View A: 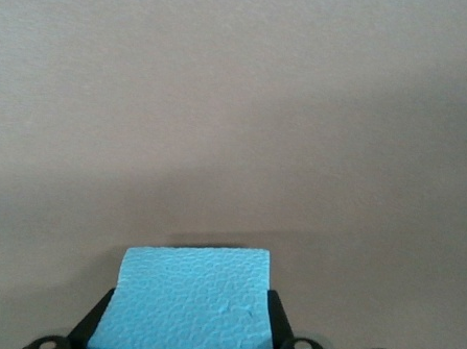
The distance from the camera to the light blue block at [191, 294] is 134 millimeters.
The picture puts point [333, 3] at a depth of 166 millimeters.
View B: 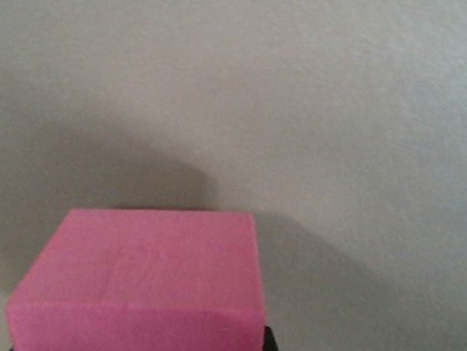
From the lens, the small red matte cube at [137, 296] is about 131 millimeters away.
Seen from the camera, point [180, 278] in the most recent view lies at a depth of 139 millimeters.
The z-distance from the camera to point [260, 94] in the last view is 188 millimeters.
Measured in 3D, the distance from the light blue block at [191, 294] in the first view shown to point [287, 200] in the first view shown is 70 millimeters.
